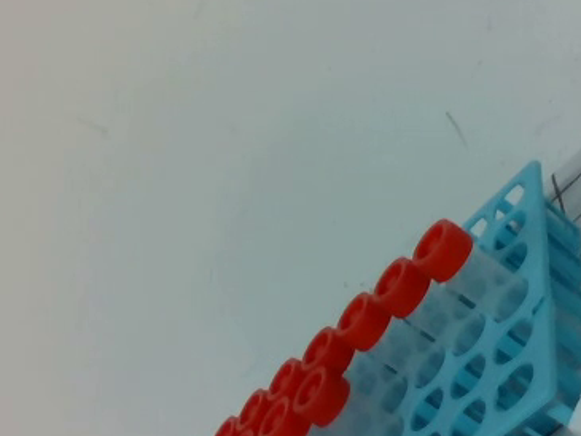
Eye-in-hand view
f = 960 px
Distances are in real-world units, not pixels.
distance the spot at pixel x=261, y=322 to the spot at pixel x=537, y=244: 0.301 meters.
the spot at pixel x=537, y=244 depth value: 0.463 meters.
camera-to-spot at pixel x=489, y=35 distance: 0.574 meters.
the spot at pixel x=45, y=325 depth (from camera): 0.749 meters.
